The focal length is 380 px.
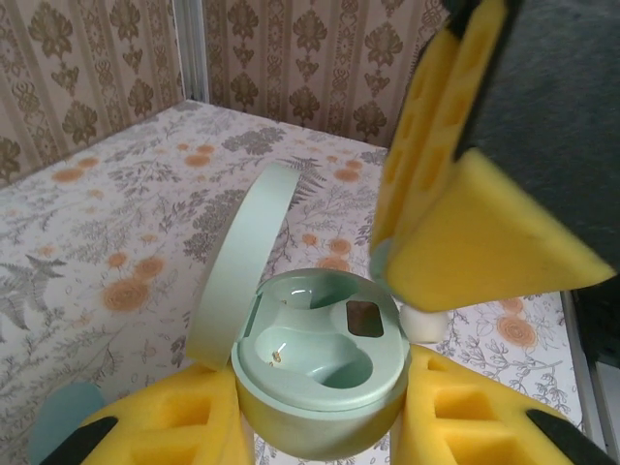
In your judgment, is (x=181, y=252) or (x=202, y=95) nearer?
(x=181, y=252)

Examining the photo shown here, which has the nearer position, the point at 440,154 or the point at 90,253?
the point at 440,154

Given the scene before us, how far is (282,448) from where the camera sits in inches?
2.88

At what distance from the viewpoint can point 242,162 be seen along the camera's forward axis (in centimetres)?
60.9

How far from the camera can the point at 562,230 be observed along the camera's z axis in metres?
0.061

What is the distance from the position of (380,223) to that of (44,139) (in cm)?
65.0

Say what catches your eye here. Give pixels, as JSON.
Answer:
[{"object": "charging case", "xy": [320, 384]}]

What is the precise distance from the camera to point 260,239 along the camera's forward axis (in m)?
0.063

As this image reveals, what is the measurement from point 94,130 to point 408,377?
729mm

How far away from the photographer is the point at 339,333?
0.083 meters

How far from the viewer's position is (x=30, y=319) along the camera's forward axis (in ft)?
1.134

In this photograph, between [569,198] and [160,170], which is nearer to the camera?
[569,198]

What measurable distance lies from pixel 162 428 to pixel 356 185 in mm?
538

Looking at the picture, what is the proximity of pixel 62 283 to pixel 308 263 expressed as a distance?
10.17 inches

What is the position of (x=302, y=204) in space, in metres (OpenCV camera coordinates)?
(-0.015, -0.040, 0.529)

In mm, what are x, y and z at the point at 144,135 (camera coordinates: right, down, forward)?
(-294, -171, 655)

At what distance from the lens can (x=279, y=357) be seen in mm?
79

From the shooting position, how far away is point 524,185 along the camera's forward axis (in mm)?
60
